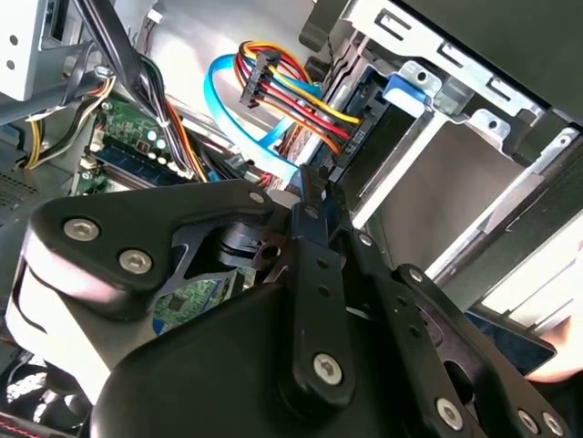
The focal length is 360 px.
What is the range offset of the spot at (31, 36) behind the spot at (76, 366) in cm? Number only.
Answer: 6.6
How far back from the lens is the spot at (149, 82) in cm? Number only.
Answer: 22.4
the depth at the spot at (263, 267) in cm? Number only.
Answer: 11.4
